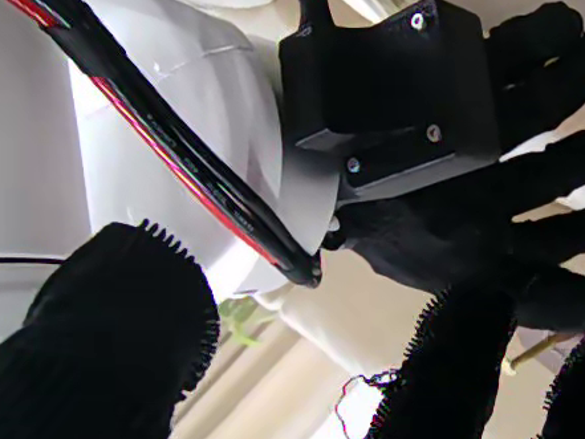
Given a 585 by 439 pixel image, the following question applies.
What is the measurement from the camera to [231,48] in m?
0.184

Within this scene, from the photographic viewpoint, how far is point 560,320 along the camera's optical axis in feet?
0.837

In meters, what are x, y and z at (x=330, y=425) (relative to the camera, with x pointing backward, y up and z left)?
(-0.621, -0.173, -0.035)

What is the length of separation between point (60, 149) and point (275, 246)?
0.054m

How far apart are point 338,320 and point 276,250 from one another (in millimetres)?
483

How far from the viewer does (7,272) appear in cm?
13.4

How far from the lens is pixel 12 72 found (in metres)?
0.143

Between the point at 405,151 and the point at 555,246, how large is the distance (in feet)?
0.490

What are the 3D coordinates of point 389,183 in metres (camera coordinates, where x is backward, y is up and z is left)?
(-0.183, 0.009, -0.025)

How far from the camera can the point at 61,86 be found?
0.155m

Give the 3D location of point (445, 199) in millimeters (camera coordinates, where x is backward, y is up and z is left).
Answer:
(-238, 7, -51)

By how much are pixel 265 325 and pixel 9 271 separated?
0.570 meters

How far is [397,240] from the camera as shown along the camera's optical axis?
0.237 meters

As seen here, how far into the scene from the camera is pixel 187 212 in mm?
184

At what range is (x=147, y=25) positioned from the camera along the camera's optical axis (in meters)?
0.180

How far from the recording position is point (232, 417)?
0.674 m
